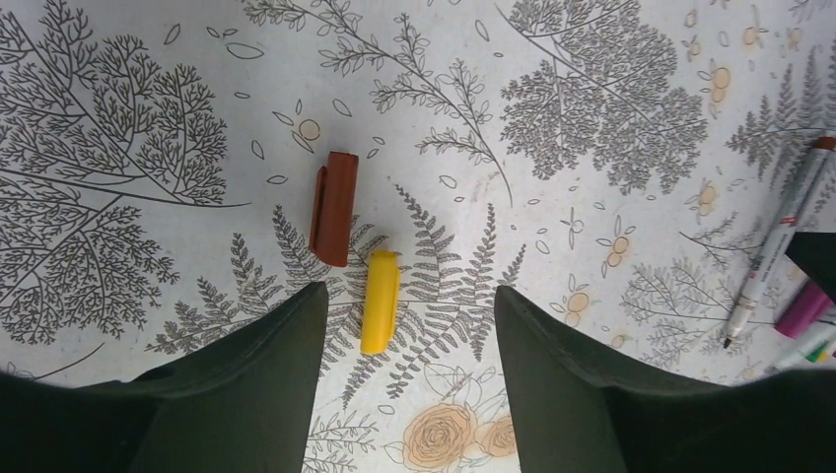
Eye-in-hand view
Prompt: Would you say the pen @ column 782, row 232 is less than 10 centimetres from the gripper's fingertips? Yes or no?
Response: No.

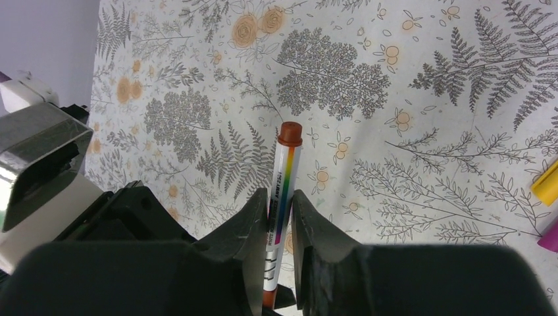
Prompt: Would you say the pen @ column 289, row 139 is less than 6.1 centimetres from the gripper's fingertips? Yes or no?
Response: Yes.

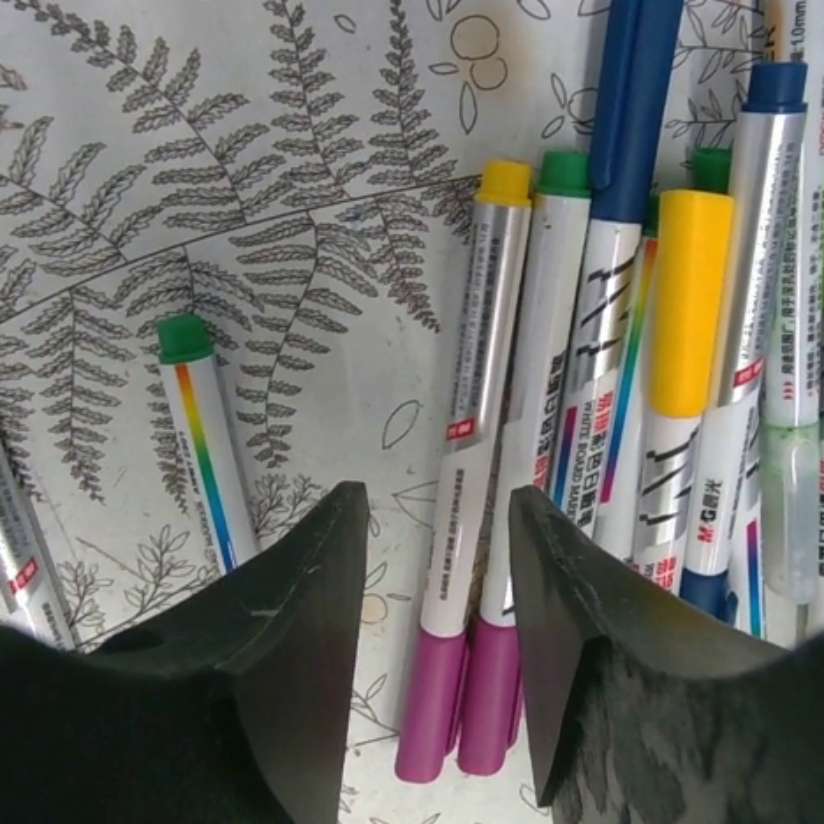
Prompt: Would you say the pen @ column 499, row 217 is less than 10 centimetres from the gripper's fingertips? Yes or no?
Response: Yes.

